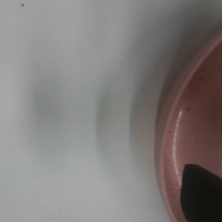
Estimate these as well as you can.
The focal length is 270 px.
**Hey, is the hand aimed at the pink plate located at (203, 117) to within about 0.04 metres? (yes/no)**
no

**The pink plate located at (203, 117): how far in front of the fingers, along the direction the hand points?**
Around 0.09 metres to go.

